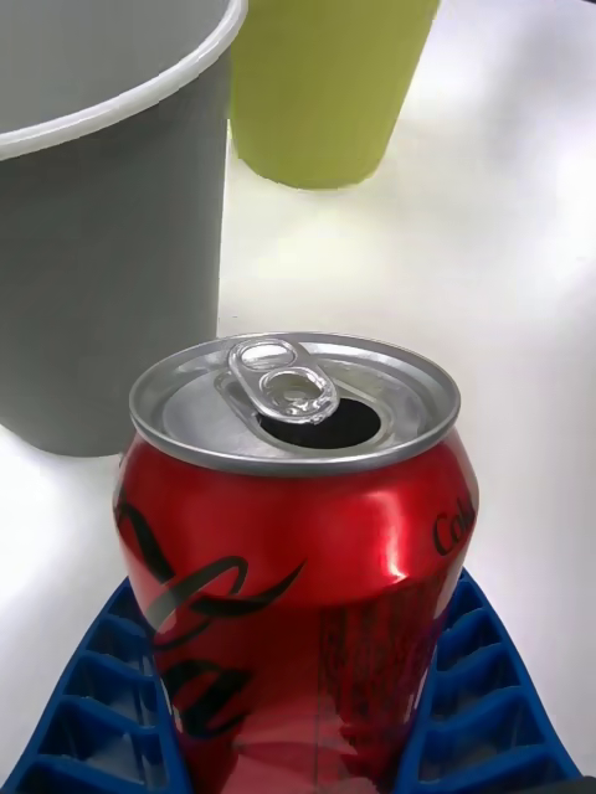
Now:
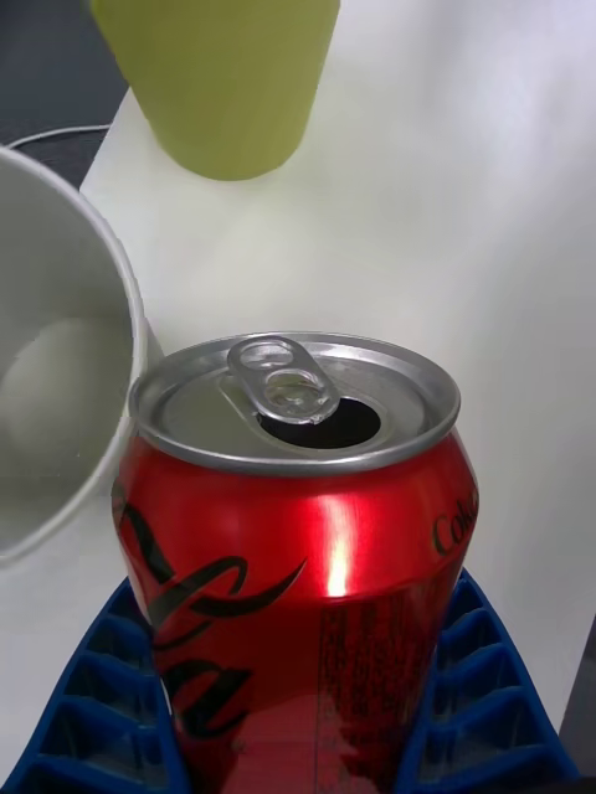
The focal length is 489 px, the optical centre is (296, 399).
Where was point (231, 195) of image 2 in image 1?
[306, 201]
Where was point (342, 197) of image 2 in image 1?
[419, 215]
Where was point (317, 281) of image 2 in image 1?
[392, 278]
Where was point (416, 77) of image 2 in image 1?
[489, 142]
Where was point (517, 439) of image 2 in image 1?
out of view
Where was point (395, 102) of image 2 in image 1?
[470, 156]
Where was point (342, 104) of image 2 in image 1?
[419, 152]
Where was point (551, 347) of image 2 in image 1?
out of view
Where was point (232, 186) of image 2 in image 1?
[308, 195]
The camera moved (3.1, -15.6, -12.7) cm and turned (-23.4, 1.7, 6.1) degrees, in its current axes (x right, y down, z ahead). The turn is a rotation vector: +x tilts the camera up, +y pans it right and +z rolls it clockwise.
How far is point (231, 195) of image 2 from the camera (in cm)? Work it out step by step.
Same point in image 1: (306, 201)
Lens distortion: small
Without the rotation = (306, 201) rotated by (23.4, -1.7, -6.1) degrees = (251, -96)
Disparity in y = -96 − 195 = -291 px
Pixels from centre = -96 − 399 = -495 px
Depth = (focal length × move down − pixels from centre × move ahead) / disparity = (489 × (-15.6) − (-495) × (-12.7)) / (-291) = (-7628.4 − 6286.5) / (-291) = -13914.9 / (-291) = 47.8 cm
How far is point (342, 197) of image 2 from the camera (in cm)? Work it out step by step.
Same point in image 1: (419, 215)
Lens distortion: small
Without the rotation = (419, 215) rotated by (23.4, -1.7, -6.1) degrees = (400, -87)
Disparity in y = -87 − 197 = -284 px
Pixels from centre = -87 − 399 = -486 px
Depth = (focal length × move down − pixels from centre × move ahead) / disparity = (489 × (-15.6) − (-486) × (-12.7)) / (-284) = (-7628.4 − 6172.2) / (-284) = -13800.6 / (-284) = 48.6 cm
